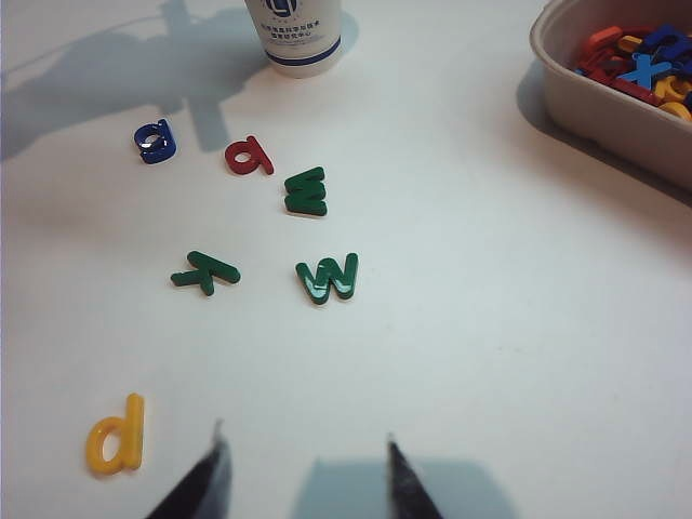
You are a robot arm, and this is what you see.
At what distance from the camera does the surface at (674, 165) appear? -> Somewhere near 247 millimeters.
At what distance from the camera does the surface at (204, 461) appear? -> Somewhere near 210 millimeters.
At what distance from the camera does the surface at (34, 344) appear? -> Somewhere near 249 millimeters.
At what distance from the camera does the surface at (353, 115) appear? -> Somewhere near 317 millimeters.
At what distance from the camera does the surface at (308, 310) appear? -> Somewhere near 244 millimeters.
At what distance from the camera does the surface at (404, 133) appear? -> Somewhere near 303 millimeters.
